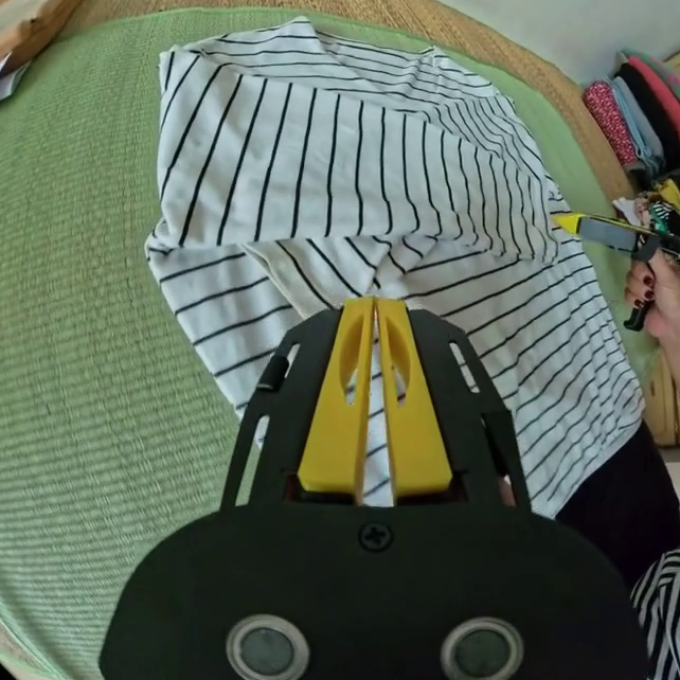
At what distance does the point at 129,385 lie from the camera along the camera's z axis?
202 millimetres

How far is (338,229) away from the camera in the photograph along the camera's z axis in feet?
0.845

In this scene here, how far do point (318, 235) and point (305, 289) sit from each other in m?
0.051

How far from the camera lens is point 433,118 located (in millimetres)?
333

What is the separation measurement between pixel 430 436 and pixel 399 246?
0.242 metres

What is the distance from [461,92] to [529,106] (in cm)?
30.1

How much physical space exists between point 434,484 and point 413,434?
1.4 centimetres

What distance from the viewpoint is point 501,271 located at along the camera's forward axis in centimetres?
33.2

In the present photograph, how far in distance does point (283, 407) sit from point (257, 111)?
0.317 meters

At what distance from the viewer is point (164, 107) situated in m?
0.217

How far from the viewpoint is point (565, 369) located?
34.6 cm

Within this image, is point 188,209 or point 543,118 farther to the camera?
point 543,118

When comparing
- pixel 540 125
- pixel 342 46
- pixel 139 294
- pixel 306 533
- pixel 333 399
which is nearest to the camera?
pixel 306 533

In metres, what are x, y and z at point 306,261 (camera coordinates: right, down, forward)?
(-0.030, -0.068, 0.253)

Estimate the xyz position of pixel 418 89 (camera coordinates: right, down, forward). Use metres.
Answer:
(0.110, -0.378, 0.340)

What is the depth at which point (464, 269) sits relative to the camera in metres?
0.311

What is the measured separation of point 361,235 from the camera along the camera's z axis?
0.880 feet

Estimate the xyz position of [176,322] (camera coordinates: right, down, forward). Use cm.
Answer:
(-13.2, -1.2, 22.1)

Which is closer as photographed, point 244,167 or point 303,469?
point 303,469

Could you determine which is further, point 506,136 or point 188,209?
point 506,136

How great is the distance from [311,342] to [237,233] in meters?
0.177

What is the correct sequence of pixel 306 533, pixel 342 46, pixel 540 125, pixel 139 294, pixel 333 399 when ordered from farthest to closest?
pixel 540 125 → pixel 342 46 → pixel 139 294 → pixel 333 399 → pixel 306 533

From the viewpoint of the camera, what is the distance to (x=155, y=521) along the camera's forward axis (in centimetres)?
19.2
